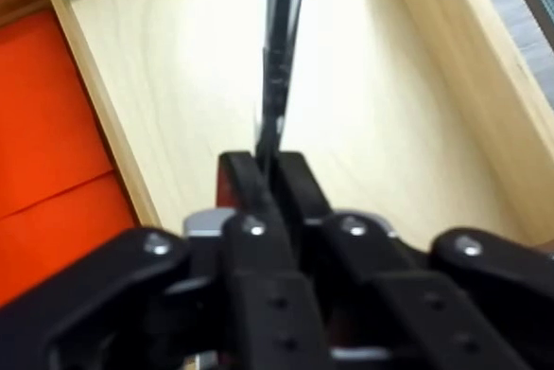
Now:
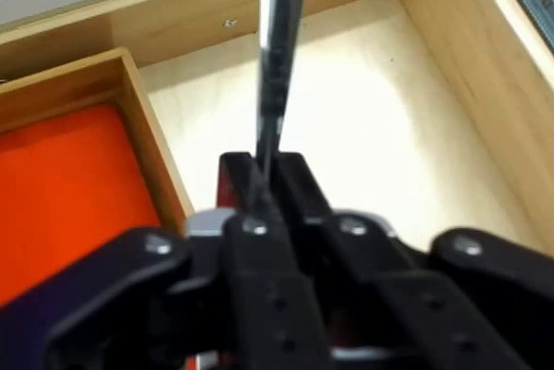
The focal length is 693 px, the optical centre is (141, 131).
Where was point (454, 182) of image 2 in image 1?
[383, 55]
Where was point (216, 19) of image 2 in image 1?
out of view
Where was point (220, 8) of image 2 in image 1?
out of view
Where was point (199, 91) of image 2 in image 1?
out of view
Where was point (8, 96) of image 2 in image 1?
out of view
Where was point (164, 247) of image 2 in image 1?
on the gripper
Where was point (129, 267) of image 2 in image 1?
on the gripper
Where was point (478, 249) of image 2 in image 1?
on the gripper
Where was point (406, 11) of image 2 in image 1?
out of view
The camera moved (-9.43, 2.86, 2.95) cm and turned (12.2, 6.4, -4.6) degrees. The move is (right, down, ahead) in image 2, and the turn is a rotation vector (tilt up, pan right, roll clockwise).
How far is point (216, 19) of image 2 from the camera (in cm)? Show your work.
Same point in image 1: out of view, so can't triangulate
Depth by eye ≈ 44.1 cm
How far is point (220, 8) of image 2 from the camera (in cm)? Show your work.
Same point in image 1: out of view, so can't triangulate
Depth by eye ≈ 43.1 cm
